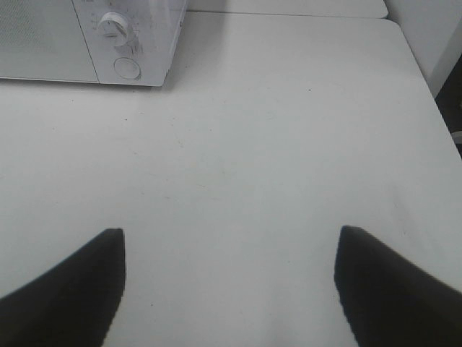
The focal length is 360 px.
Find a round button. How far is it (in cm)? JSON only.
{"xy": [127, 68], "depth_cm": 50.1}
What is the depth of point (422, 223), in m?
0.406
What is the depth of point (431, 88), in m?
0.591
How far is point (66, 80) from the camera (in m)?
0.525
